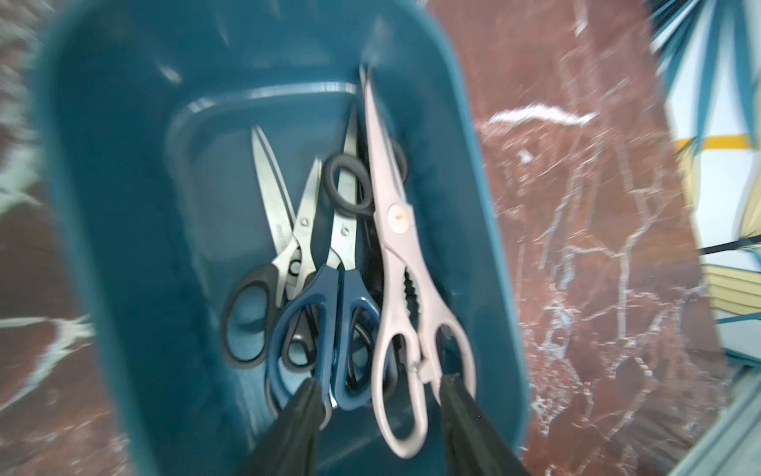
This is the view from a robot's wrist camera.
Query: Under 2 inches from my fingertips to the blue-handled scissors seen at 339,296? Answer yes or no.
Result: No
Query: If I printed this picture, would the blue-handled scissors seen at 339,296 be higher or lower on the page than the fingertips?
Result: Higher
